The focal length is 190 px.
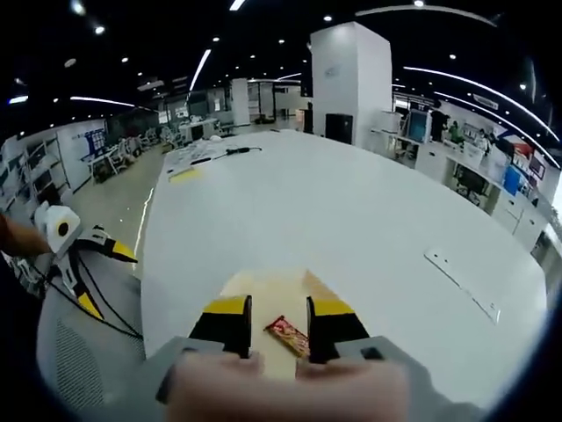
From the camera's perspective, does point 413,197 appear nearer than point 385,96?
Yes

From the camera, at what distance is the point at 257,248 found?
1.247 feet

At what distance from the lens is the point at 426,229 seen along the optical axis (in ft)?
1.300

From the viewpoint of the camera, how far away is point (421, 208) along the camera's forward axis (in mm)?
481

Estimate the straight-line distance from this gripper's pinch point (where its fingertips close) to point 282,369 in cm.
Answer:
15.3

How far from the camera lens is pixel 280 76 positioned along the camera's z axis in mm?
5218

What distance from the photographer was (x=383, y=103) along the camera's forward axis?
2343 millimetres

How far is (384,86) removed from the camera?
218.2 cm

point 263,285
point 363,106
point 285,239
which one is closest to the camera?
point 263,285

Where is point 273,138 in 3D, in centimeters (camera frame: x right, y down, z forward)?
(-4.3, -58.6, 134.0)

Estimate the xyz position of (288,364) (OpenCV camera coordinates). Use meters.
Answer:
(0.012, 0.195, 0.184)

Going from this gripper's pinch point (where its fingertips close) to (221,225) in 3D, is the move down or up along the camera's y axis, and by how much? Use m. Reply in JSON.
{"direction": "up", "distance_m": 0.029}

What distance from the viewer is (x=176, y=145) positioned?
450.1cm

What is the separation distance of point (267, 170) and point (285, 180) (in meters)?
0.128

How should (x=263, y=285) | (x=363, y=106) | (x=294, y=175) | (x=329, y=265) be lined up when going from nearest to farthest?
1. (x=263, y=285)
2. (x=329, y=265)
3. (x=294, y=175)
4. (x=363, y=106)

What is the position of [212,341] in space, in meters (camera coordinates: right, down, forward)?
(-0.026, 0.048, 0.055)

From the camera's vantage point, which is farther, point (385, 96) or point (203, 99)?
point (203, 99)

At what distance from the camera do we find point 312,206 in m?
0.512

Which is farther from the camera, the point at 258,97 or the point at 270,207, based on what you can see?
the point at 258,97

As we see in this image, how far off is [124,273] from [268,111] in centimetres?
692.3

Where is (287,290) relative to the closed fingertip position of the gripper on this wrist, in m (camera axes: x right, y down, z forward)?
(0.002, 0.068, 0.158)

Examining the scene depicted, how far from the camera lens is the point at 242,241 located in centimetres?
39.9

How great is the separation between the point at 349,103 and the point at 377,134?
0.708 metres

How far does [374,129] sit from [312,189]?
2288 mm

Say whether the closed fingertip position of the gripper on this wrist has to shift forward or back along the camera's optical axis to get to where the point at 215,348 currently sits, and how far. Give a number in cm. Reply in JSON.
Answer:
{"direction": "back", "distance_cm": 7.6}

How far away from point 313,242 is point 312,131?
3.366 metres

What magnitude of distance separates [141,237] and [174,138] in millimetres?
4383
